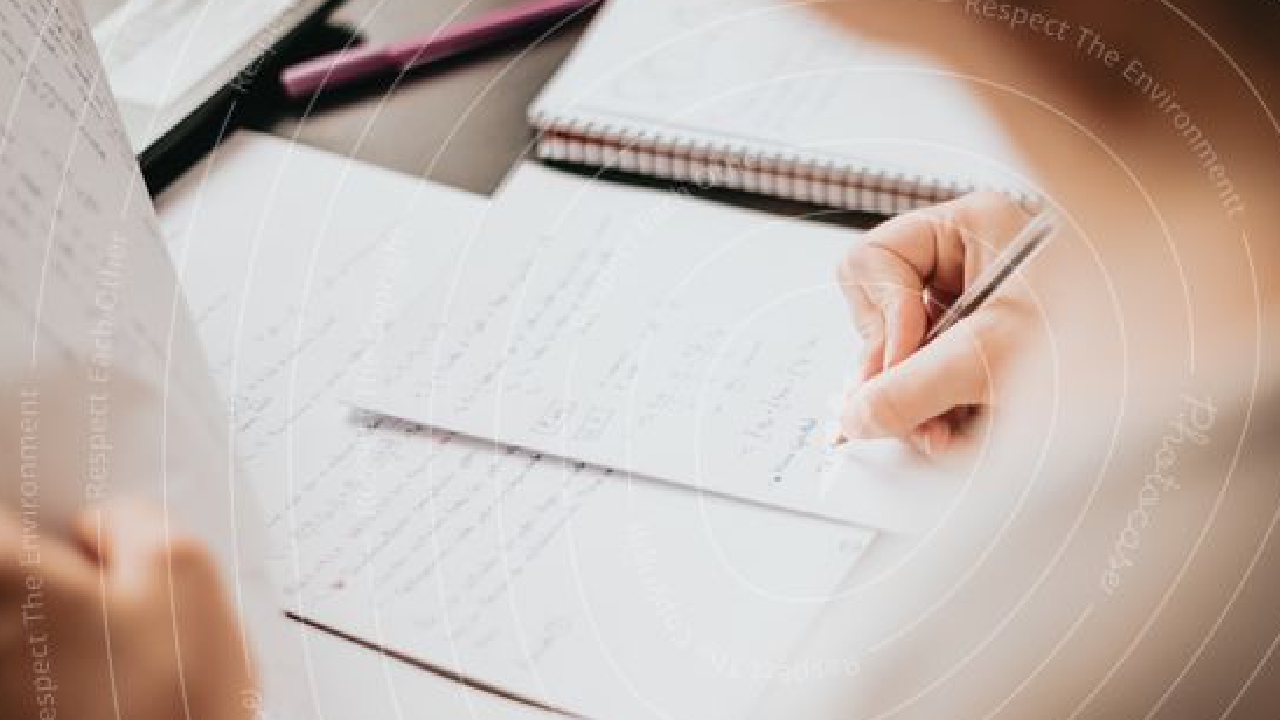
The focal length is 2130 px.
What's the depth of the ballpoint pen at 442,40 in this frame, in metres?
0.845
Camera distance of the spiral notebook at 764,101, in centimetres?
81.9
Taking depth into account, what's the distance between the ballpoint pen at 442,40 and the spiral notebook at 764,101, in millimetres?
134
